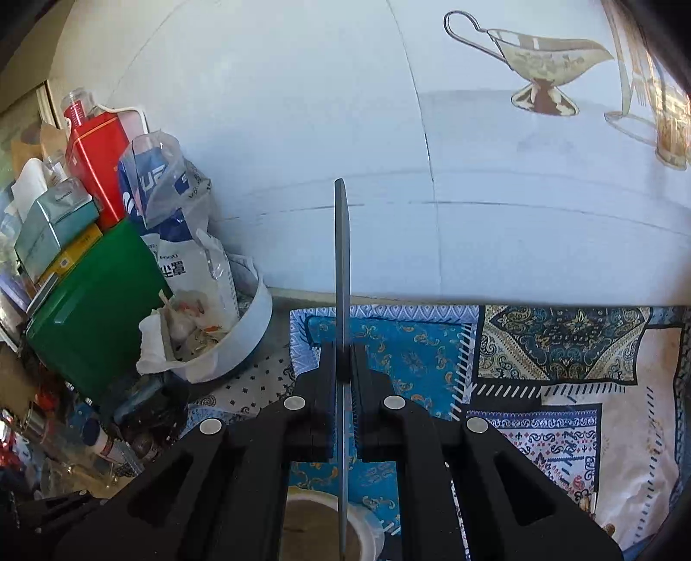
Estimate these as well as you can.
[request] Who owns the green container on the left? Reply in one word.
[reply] Unknown
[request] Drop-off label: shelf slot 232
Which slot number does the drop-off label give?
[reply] Slot 232
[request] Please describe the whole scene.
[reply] A black gripper is in front of a surface covered with a patterned patchwork cloth, with a pale container below its jaws. On the left is a clutter of items, including a green container, a red container, plastic bags and a white bowl. The light wall behind has pictures of a gravy boat and cutlery on it.
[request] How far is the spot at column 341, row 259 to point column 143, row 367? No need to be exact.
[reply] about 281 millimetres
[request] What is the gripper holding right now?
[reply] A long, thin grey stick
